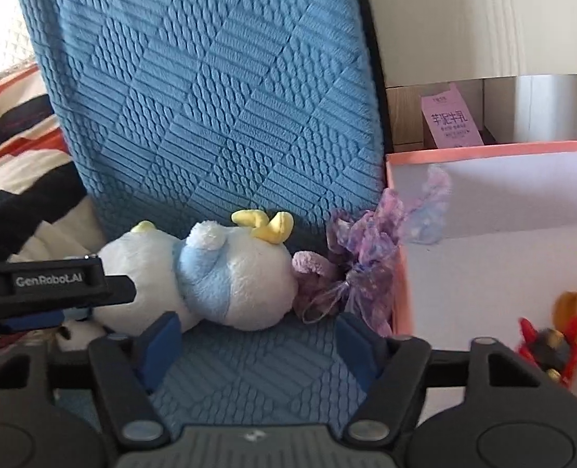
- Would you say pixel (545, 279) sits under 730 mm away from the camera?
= yes
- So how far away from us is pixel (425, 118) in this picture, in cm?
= 104.2
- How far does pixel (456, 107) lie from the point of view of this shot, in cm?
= 104.3
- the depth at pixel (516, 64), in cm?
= 33.2
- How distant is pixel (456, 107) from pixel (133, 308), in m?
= 1.069
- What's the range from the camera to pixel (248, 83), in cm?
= 34.1
